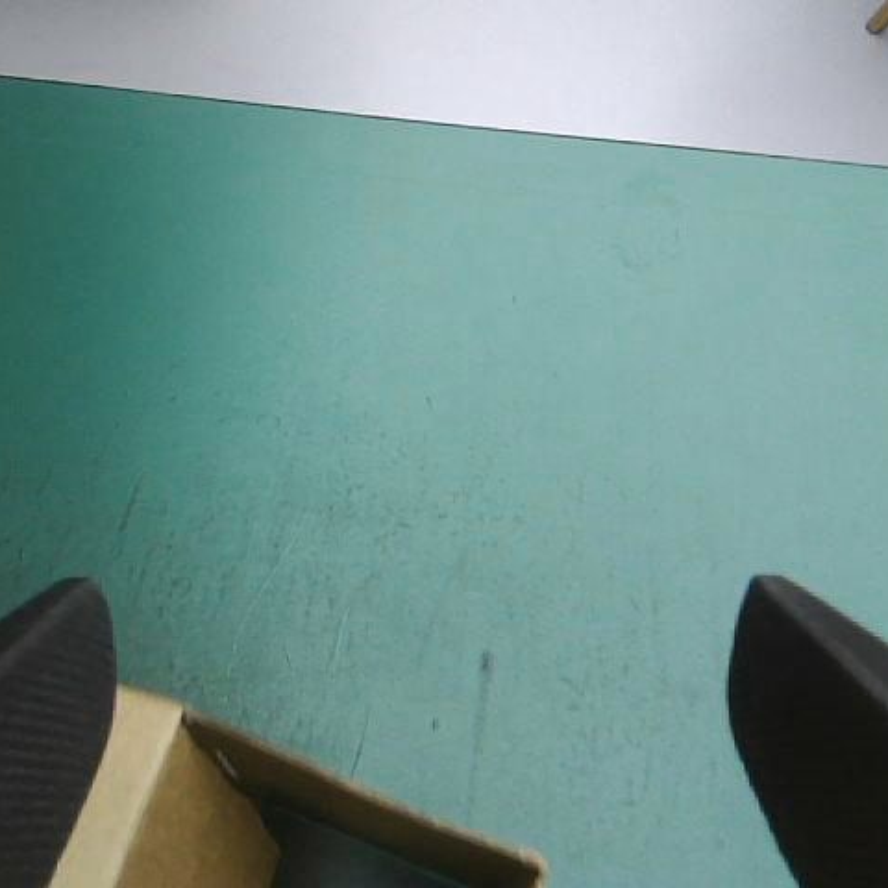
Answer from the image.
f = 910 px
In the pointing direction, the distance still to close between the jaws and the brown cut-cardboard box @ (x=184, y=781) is 0.10 metres.
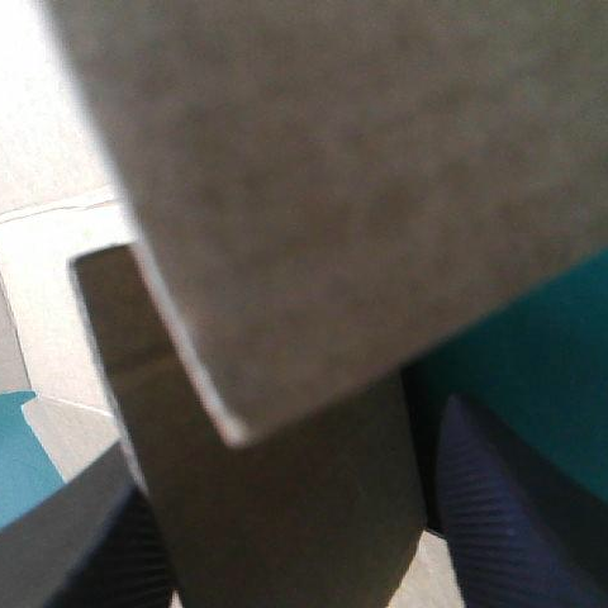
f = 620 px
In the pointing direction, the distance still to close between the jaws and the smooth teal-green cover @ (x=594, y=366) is 0.01 metres.
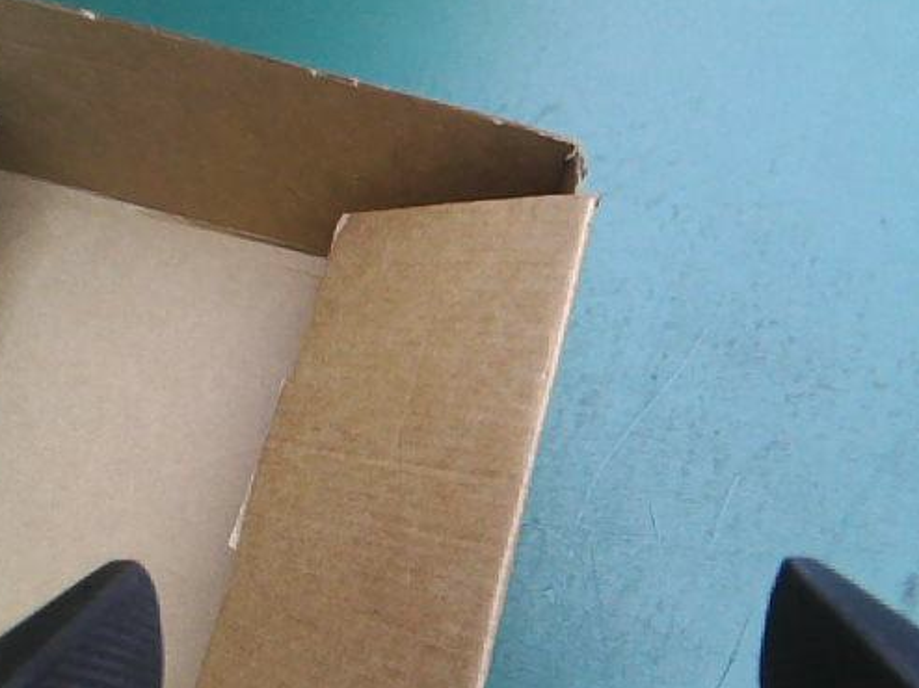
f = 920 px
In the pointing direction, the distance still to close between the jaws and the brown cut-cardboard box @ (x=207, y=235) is 0.25 metres.
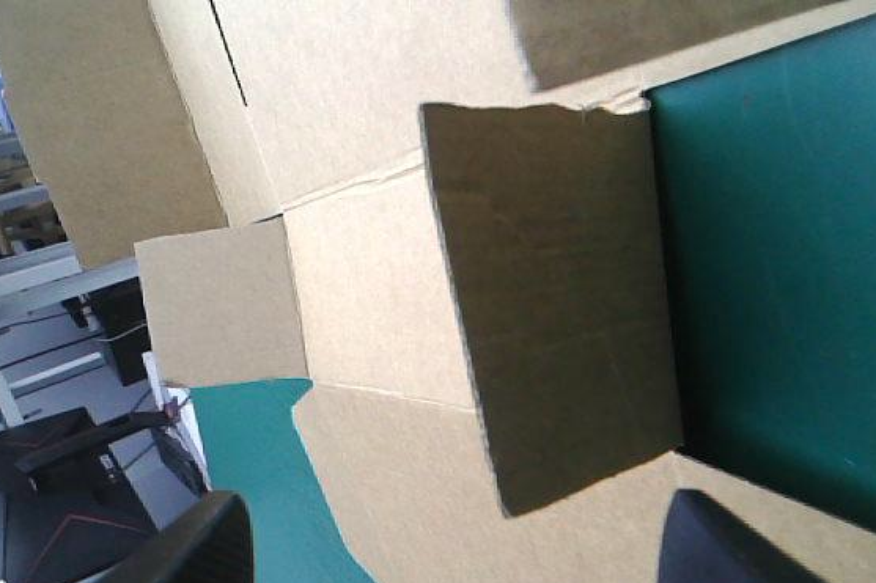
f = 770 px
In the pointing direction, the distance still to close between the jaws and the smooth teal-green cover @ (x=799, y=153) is 0.08 metres.
